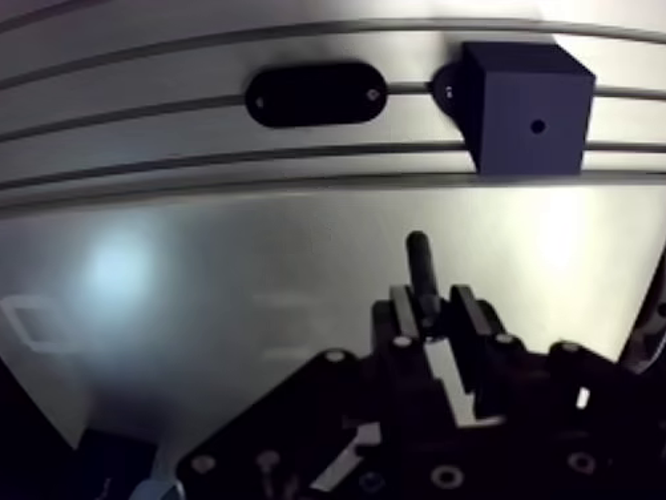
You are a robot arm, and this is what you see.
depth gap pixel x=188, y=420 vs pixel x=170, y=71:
27.2 cm
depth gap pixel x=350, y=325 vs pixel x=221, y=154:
9.7 cm
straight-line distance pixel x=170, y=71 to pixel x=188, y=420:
45.7 cm
